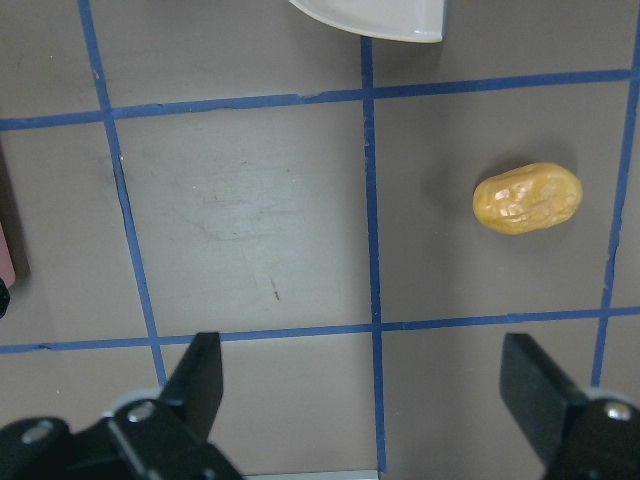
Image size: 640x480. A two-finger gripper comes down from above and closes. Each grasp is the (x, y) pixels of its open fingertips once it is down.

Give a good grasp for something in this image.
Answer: [[508, 157], [528, 235]]

